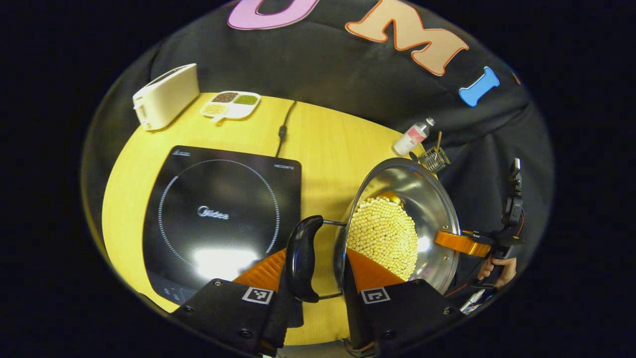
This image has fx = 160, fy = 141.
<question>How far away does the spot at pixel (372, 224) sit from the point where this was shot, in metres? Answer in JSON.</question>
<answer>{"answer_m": 0.188}</answer>
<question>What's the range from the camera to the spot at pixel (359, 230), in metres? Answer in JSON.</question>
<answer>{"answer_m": 0.178}</answer>
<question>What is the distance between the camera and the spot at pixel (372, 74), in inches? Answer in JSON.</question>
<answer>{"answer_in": 13.4}</answer>
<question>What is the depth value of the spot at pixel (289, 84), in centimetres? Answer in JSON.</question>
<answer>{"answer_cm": 38.3}</answer>
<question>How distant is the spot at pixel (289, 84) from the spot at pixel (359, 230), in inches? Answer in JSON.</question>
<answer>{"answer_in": 18.4}</answer>
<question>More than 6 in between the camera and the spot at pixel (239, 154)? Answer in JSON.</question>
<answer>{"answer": true}</answer>
